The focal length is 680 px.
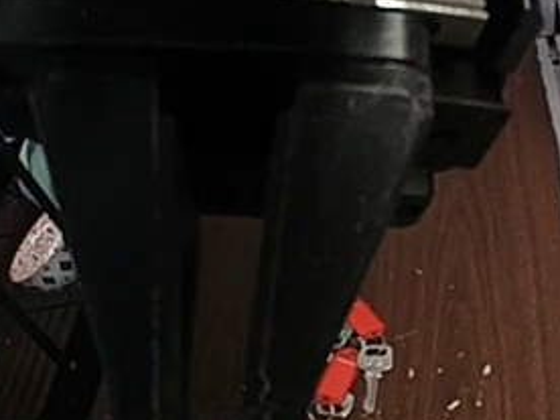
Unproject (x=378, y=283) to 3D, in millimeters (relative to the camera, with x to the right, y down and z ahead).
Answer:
(76, 56, 522)

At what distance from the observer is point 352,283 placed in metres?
0.093

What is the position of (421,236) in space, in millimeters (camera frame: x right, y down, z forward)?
(113, 21, 539)

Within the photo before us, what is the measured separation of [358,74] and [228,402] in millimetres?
436

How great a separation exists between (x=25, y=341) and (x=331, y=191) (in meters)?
0.597

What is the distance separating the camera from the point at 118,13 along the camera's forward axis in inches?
3.75

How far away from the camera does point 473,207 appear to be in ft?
1.761

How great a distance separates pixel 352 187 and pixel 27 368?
57.2cm

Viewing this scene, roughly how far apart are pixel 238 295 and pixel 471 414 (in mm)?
232

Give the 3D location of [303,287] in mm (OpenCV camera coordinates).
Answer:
(3, 10, 93)

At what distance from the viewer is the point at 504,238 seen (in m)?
0.503

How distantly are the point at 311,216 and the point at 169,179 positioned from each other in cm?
2.0

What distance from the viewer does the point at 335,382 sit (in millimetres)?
468

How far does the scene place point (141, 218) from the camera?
9.2 centimetres

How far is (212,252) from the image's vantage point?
0.624 meters

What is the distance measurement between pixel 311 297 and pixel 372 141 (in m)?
0.023

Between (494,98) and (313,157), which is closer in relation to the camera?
(313,157)

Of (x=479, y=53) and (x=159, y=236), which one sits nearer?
(x=159, y=236)

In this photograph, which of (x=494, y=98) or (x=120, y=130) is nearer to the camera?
(x=120, y=130)

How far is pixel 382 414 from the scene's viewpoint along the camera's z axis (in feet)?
1.442

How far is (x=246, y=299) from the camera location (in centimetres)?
56.5
